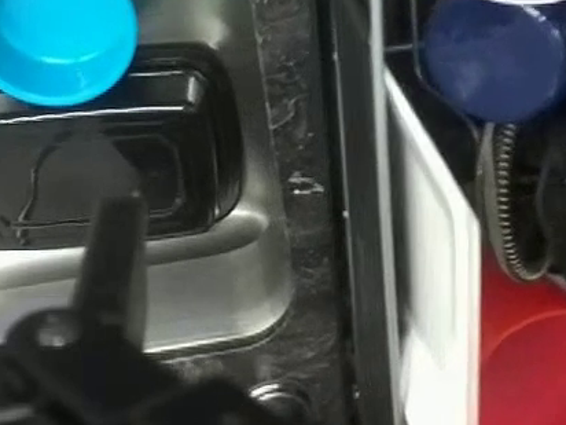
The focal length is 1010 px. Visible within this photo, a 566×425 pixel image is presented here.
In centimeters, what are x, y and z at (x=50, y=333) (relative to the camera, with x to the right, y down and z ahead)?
(-2.6, 1.4, 11.5)

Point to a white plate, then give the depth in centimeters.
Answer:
[437,275], 42.9 centimeters

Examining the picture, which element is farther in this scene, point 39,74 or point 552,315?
point 39,74

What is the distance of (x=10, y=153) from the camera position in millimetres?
699

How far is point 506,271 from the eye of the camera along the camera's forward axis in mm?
451

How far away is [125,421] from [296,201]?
54.3 cm

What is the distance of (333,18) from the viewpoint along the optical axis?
48.9 cm

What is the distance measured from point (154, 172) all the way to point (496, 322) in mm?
333

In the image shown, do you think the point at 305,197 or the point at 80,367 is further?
the point at 305,197

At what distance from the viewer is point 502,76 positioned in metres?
0.40

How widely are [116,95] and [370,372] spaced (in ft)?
0.88

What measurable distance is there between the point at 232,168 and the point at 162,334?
0.13 meters

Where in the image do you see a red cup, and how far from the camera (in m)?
[551, 370], 0.467 m

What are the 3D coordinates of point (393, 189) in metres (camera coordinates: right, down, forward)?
(0.049, -0.011, 0.451)

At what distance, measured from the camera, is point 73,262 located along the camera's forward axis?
79.5 centimetres

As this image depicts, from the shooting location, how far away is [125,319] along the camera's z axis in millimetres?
128

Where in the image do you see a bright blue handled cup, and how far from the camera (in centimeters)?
[50, 21], 67.5 centimeters

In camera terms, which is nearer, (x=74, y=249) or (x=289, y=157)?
(x=289, y=157)

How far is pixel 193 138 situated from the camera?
0.70 m

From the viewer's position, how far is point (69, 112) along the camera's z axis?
68.4cm
